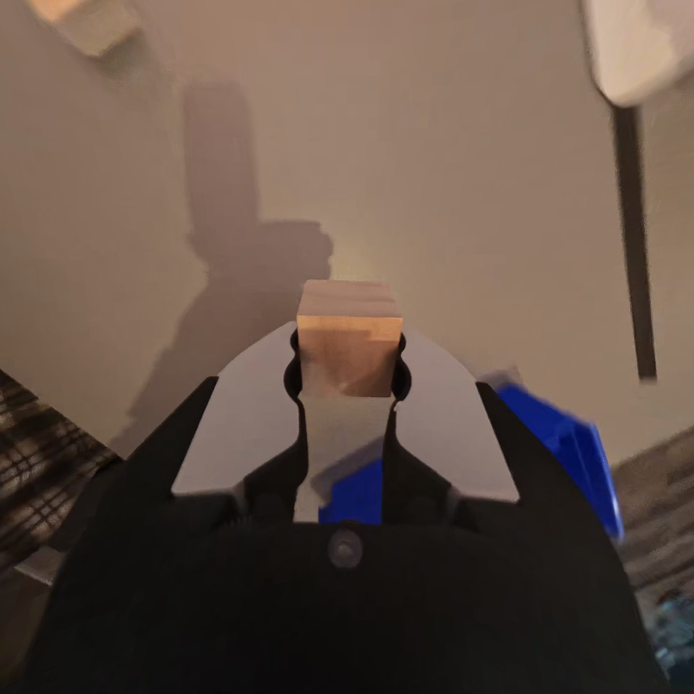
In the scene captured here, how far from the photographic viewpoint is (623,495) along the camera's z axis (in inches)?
70.86

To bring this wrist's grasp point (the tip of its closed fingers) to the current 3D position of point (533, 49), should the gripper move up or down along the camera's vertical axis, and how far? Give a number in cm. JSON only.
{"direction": "up", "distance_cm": 22.3}

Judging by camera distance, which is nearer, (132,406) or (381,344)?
(381,344)

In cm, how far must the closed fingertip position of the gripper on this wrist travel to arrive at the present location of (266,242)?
15.4

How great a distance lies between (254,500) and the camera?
64mm

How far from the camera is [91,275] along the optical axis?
0.797ft

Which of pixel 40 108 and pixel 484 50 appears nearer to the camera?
pixel 40 108

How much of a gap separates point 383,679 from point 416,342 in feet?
0.294

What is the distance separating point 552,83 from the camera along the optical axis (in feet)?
0.782

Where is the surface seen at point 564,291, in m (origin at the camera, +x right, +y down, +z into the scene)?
(0.238, -0.061, 0.319)

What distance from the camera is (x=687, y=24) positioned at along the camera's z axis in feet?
0.763

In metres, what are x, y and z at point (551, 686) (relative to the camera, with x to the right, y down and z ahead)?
(0.026, 0.043, 0.037)

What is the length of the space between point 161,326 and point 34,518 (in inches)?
12.05

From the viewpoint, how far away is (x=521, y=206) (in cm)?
27.5

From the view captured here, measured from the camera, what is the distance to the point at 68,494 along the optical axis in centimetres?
37.5

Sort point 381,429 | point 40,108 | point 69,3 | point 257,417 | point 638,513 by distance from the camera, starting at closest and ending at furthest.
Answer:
point 257,417, point 69,3, point 40,108, point 381,429, point 638,513

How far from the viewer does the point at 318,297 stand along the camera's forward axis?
0.396ft

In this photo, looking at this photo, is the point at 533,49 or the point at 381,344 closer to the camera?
the point at 381,344

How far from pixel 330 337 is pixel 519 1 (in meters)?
0.302

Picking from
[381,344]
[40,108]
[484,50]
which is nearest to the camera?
[381,344]

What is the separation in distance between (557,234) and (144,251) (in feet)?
1.258

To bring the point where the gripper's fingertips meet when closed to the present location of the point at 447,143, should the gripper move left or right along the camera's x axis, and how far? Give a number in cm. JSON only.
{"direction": "right", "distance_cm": 8.4}

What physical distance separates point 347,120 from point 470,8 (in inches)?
4.48

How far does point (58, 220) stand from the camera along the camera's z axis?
225 millimetres

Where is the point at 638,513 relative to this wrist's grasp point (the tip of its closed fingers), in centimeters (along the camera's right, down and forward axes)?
(190.8, 109.6, 176.2)

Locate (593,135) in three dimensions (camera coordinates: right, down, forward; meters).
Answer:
(0.220, -0.189, 0.259)

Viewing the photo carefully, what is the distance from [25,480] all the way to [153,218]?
0.355m
